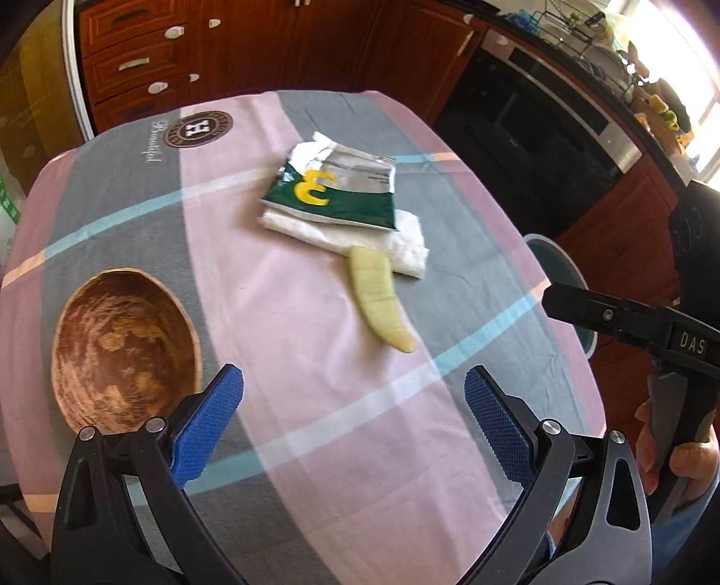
- the spot at pixel (464, 181) distance to camera: 30.8 centimeters.
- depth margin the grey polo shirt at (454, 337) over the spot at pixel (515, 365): Grey polo shirt not found.
- can see the wooden bowl: Y.
- the pale banana peel range from camera: 19.6 centimeters.
- camera distance the teal trash bin at (562, 271) minus the spot at pixel (476, 344): 22.1 centimeters.
